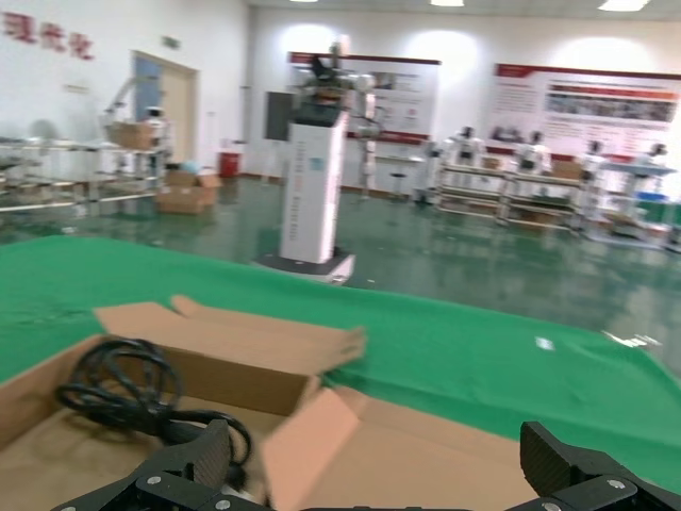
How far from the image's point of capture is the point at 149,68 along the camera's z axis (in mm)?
5514

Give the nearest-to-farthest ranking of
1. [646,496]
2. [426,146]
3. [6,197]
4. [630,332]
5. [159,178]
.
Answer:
[646,496] < [630,332] < [6,197] < [159,178] < [426,146]

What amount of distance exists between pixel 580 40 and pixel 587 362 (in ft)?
21.998

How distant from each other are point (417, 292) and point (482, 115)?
4241mm

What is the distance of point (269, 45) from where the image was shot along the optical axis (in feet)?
22.194

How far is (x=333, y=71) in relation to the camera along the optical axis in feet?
8.242

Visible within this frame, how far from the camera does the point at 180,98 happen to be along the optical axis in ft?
19.835

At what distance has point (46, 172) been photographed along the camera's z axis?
173.02 inches

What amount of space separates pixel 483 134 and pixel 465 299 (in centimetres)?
409.0

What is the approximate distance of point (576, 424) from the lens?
46.2 cm

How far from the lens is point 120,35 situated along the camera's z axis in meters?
5.066

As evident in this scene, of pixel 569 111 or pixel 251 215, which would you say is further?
pixel 569 111

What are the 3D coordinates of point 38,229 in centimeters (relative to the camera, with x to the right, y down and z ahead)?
(-272.4, -25.7, 369.5)

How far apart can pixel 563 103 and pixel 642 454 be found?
6.663 meters

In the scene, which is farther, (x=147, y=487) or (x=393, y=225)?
(x=393, y=225)

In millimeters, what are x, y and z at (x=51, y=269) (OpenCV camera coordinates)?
(-533, 22, 756)

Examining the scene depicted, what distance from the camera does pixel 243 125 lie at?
23.575 ft

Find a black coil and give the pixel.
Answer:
[118, 389]
